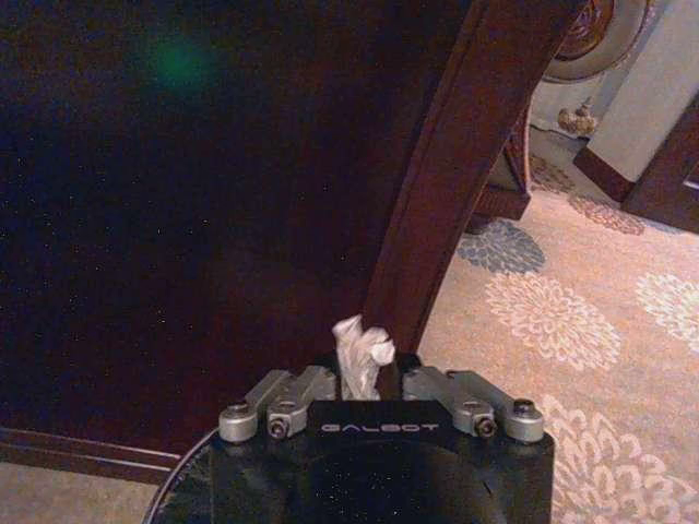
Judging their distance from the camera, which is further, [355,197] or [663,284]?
[663,284]

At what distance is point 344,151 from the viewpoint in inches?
13.32

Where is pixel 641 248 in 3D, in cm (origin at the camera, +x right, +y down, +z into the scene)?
(100.2, -5.4, 143.5)

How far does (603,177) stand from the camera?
6.071 ft

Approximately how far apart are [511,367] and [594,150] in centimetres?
160.2

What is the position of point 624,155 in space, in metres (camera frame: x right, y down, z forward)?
(1.173, -0.458, 1.784)

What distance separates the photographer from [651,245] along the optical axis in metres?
1.481

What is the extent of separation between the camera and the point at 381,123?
0.325m

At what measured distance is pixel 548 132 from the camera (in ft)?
7.934

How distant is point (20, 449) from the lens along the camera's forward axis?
567mm

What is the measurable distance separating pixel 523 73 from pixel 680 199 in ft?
5.936

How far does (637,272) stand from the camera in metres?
1.285

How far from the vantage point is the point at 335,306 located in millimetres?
427

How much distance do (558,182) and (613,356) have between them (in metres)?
1.044

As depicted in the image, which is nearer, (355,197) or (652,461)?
(355,197)

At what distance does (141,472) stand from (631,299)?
47.61 inches

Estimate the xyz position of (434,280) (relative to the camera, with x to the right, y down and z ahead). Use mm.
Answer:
(84, 15, 406)

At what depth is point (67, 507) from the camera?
536 mm

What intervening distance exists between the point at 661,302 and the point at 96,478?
53.68 inches

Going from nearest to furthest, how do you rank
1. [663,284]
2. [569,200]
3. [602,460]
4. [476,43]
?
[476,43] → [602,460] → [663,284] → [569,200]

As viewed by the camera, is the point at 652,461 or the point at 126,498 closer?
the point at 126,498

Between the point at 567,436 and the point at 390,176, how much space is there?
63.9cm

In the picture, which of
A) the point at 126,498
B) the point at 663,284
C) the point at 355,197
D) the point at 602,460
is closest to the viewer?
the point at 355,197
